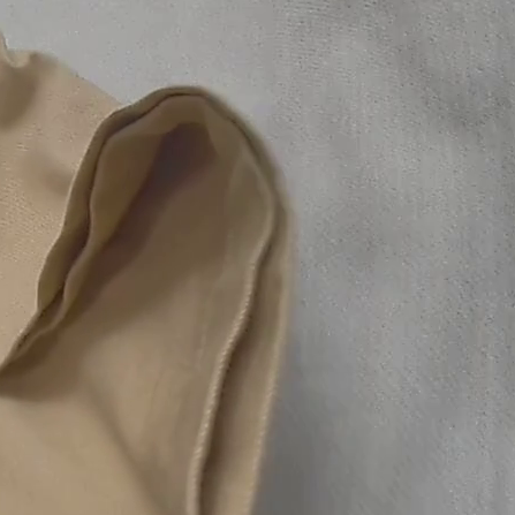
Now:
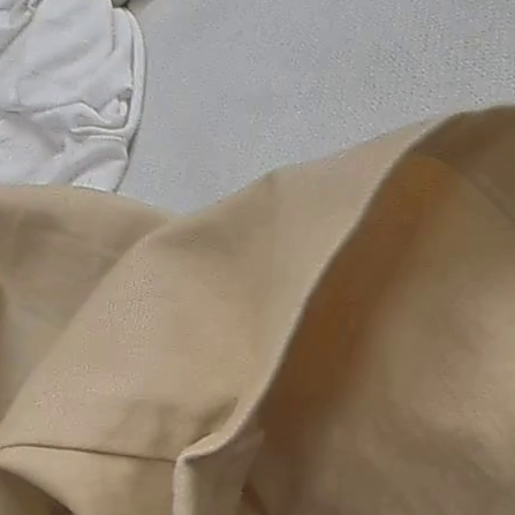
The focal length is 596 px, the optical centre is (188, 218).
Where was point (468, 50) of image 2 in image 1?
out of view
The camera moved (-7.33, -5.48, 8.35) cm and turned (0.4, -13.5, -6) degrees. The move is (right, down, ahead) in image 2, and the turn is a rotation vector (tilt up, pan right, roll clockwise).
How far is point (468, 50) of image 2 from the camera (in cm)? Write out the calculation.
In image 1: out of view, so can't triangulate
Depth: about 18.6 cm
